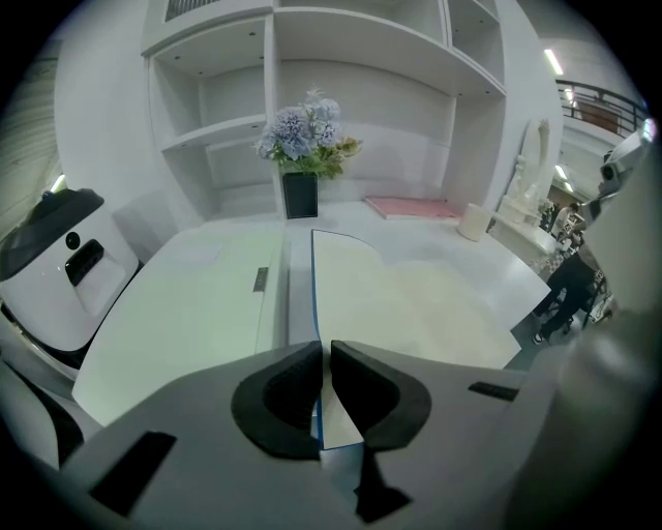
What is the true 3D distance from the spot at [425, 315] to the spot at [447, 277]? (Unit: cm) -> 11.4 cm
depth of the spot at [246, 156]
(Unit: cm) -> 42.8 cm
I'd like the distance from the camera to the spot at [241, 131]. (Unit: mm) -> 374 mm
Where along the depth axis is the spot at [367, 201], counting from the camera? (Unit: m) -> 0.561 m
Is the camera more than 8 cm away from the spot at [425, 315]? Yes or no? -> yes
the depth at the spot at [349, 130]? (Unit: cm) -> 44.1 cm
